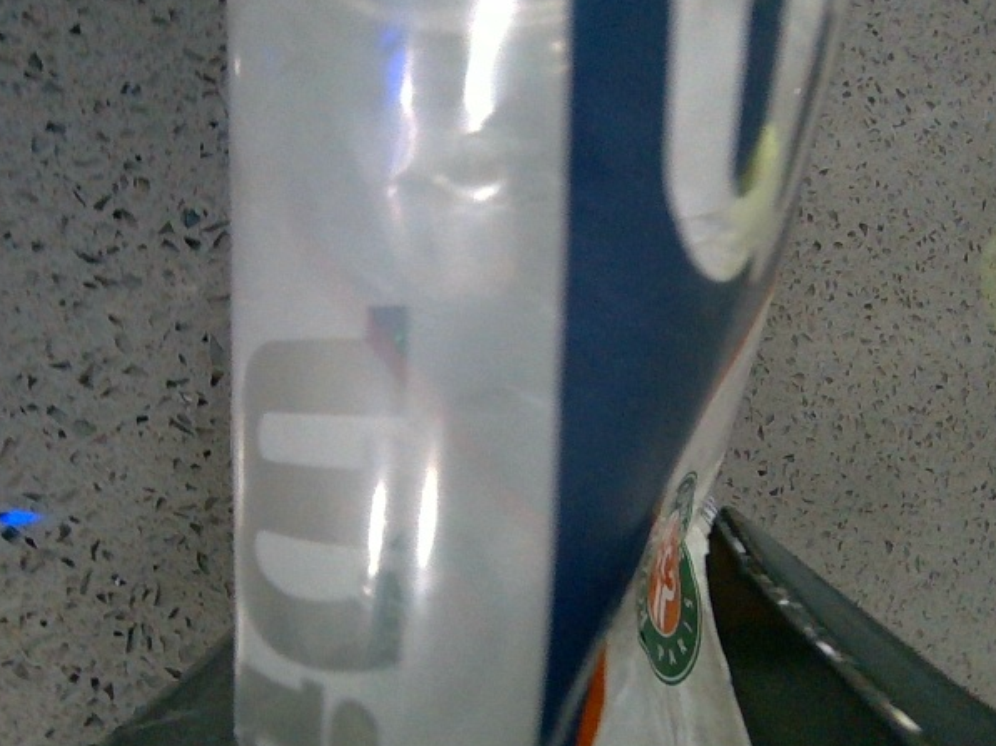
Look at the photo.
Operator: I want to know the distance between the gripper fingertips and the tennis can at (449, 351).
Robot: Around 4.7cm.
